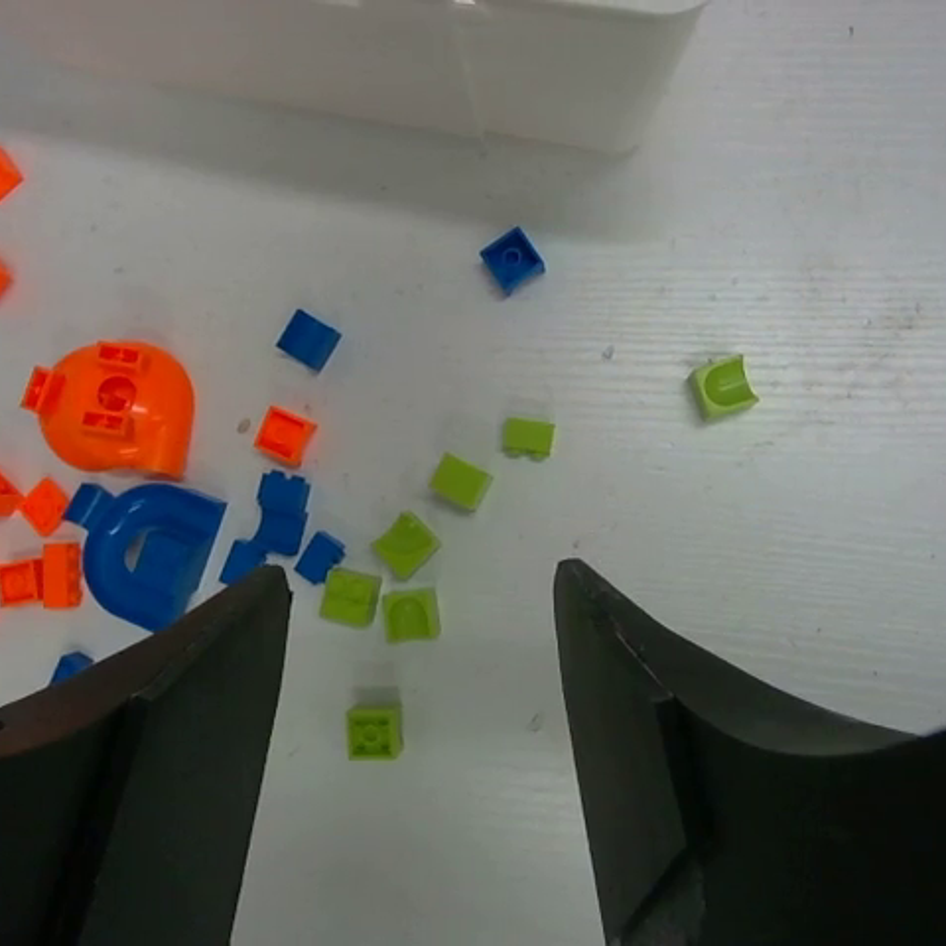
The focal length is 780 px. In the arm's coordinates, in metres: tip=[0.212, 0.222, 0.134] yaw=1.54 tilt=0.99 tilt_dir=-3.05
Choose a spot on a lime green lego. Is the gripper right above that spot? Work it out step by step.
Lime green lego: at (406, 542)
Spot straight below the gripper: (496, 570)
Offset right in the image ≈ -0.028 m
Offset up in the image ≈ 0.009 m
Image right, in the arm's axes = (cos(yaw), sin(yaw)) = (cos(1.54), sin(1.54)) = (0.031, 1.000)
Image up, in the arm's axes = (-sin(yaw), cos(yaw)) = (-1.000, 0.031)
Move = offset right × image right + offset up × image up = -0.028 × (0.031, 1.000) + 0.009 × (-1.000, 0.031) = (-0.010, -0.028) m
New position = tip + move = (0.212, 0.222) + (-0.010, -0.028) = (0.202, 0.194) m
Length of the move = √((-0.010)² + (-0.028)²) = 0.030 m
Lined up (within 0.02 m)? 0.030 ≥ 0.02, so no
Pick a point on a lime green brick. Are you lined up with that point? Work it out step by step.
Lime green brick: at (458, 481)
Spot straight below the gripper: (496, 570)
Offset right in the image ≈ -0.010 m
Offset up in the image ≈ 0.029 m
Image right, in the arm's axes = (cos(yaw), sin(yaw)) = (cos(1.54), sin(1.54)) = (0.031, 1.000)
Image up, in the arm's axes = (-sin(yaw), cos(yaw)) = (-1.000, 0.031)
Move = offset right × image right + offset up × image up = -0.010 × (0.031, 1.000) + 0.029 × (-1.000, 0.031) = (-0.029, -0.009) m
New position = tip + move = (0.212, 0.222) + (-0.029, -0.009) = (0.183, 0.213) m
Length of the move = √((-0.029)² + (-0.009)²) = 0.030 m
Lined up (within 0.02 m)? 0.030 ≥ 0.02, so no
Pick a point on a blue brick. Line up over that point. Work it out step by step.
Blue brick: at (310, 339)
Spot straight below the gripper: (496, 570)
Offset right in the image ≈ -0.061 m
Offset up in the image ≈ 0.079 m
Image right, in the arm's axes = (cos(yaw), sin(yaw)) = (cos(1.54), sin(1.54)) = (0.031, 1.000)
Image up, in the arm's axes = (-sin(yaw), cos(yaw)) = (-1.000, 0.031)
Move = offset right × image right + offset up × image up = -0.061 × (0.031, 1.000) + 0.079 × (-1.000, 0.031) = (-0.081, -0.059) m
New position = tip + move = (0.212, 0.222) + (-0.081, -0.059) = (0.131, 0.163) m
Length of the move = √((-0.081)² + (-0.059)²) = 0.100 m
Lined up before the move (within 0.02 m)? 0.100 ≥ 0.02, so no
